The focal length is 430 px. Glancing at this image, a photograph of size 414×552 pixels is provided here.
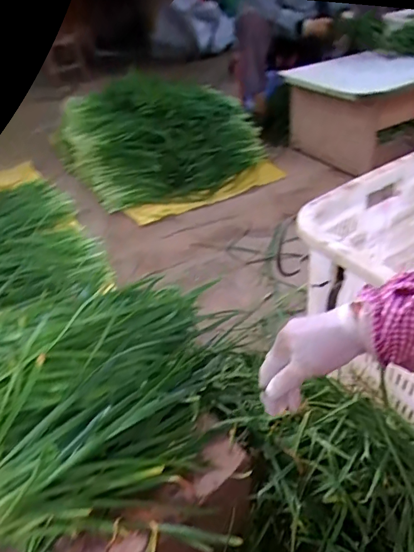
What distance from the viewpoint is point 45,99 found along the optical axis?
170.0cm

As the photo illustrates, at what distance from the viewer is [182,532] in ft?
1.541

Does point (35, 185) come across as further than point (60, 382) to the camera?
Yes

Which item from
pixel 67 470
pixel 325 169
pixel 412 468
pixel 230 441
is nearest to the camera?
pixel 67 470

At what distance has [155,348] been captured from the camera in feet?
1.989

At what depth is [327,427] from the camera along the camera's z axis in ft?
2.116

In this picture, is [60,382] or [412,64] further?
[412,64]

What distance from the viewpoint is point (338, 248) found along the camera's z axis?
0.587 metres

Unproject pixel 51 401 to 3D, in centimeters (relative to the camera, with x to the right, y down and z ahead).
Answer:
(-19.0, 15.4, 52.9)

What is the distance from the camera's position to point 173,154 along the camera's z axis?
138.7cm

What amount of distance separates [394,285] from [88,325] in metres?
0.395

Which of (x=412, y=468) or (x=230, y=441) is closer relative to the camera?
(x=230, y=441)

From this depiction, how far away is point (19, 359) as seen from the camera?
1.786ft

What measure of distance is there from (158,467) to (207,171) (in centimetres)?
108.2

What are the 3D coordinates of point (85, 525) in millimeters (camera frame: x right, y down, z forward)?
(-132, 272, 471)

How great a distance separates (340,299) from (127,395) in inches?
14.13

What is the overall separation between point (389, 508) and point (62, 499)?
0.429 metres

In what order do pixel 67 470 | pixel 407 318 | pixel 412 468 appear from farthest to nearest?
pixel 412 468, pixel 67 470, pixel 407 318

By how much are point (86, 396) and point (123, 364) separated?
63mm

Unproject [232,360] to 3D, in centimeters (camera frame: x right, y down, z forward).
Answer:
(5.2, 17.5, 89.5)

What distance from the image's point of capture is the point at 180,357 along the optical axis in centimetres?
61.5

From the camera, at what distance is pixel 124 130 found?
1354 mm

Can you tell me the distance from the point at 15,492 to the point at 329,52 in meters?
1.547
